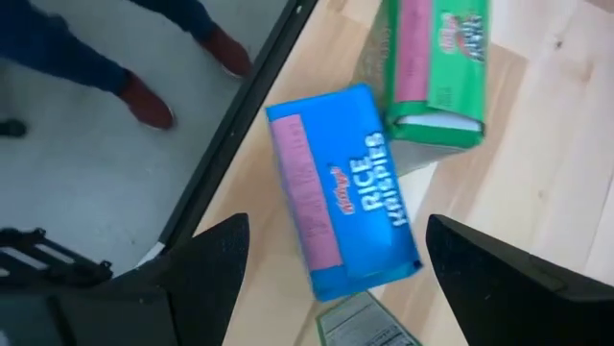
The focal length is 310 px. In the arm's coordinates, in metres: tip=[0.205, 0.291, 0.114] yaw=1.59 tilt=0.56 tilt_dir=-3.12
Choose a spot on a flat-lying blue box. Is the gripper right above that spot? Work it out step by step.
Flat-lying blue box: pixel (345, 192)
Spot straight below the gripper: (339, 226)
Offset right in the image: about 0.001 m
Offset up in the image: about 0.012 m
Image right, in the arm's axes = (cos(yaw), sin(yaw)) = (cos(1.59), sin(1.59)) = (-0.019, 1.000)
Image up, in the arm's axes = (-sin(yaw), cos(yaw)) = (-1.000, -0.019)
Move = offset right * image right + offset up * image up = 0.001 * (-0.019, 1.000) + 0.012 * (-1.000, -0.019) = (-0.012, 0.001) m
Goal = tip + move = (0.205, 0.291) + (-0.012, 0.001) = (0.193, 0.292) m
Length of the move = sqrt((-0.012)^2 + 0.001^2) = 0.012 m
Lined up (within 0.02 m)? 0.012 < 0.02, so yes
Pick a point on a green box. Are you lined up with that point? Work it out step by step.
Green box: pixel (436, 68)
Spot straight below the gripper: (339, 226)
Offset right in the image: about 0.035 m
Offset up in the image: about 0.057 m
Image right, in the arm's axes = (cos(yaw), sin(yaw)) = (cos(1.59), sin(1.59)) = (-0.019, 1.000)
Image up, in the arm's axes = (-sin(yaw), cos(yaw)) = (-1.000, -0.019)
Move = offset right * image right + offset up * image up = 0.035 * (-0.019, 1.000) + 0.057 * (-1.000, -0.019) = (-0.058, 0.034) m
Goal = tip + move = (0.205, 0.291) + (-0.058, 0.034) = (0.147, 0.325) m
Length of the move = sqrt((-0.058)^2 + 0.034^2) = 0.067 m
Lined up (within 0.02 m)? 0.067 >= 0.02, so no
